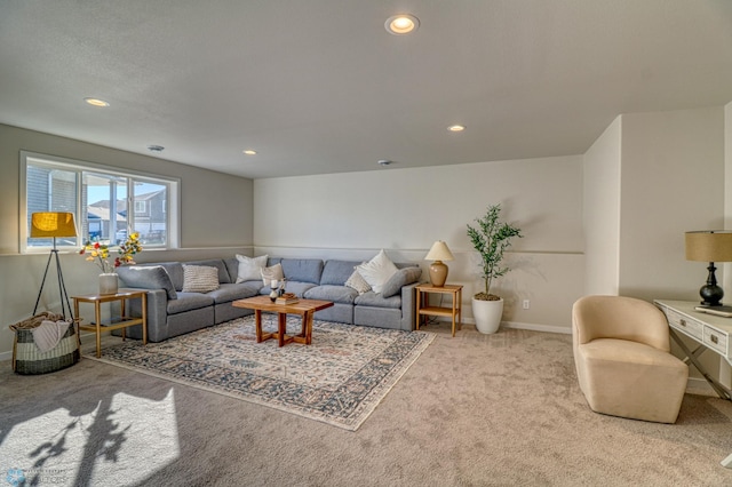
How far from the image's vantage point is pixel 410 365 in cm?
335

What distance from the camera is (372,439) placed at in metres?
2.12

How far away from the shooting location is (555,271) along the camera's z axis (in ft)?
15.2

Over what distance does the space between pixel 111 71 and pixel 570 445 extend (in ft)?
12.5

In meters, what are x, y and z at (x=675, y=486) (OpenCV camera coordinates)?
(1.58, 1.24, 1.74)

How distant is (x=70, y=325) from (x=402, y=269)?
3800 millimetres

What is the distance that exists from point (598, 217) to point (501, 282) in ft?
5.12

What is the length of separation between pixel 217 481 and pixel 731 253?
11.5 feet

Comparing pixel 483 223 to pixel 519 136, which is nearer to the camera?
pixel 519 136

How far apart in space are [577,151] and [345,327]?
12.5ft

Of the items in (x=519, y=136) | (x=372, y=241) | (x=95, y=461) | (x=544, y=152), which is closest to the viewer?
(x=95, y=461)

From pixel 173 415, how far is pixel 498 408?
2.33 metres

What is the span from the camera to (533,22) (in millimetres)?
1740

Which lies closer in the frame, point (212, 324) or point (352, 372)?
point (352, 372)

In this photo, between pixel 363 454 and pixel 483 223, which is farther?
pixel 483 223

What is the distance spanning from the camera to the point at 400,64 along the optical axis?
86.3 inches

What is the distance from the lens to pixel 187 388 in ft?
9.21

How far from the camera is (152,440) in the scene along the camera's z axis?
2.09 meters

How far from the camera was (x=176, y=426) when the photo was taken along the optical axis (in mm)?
2244

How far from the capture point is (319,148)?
434 centimetres

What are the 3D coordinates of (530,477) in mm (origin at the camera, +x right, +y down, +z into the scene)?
(864, 1232, 1798)

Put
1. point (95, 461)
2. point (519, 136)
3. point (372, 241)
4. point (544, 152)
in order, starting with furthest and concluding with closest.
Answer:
point (372, 241) → point (544, 152) → point (519, 136) → point (95, 461)

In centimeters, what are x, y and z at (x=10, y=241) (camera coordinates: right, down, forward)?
(-371, -2, 357)
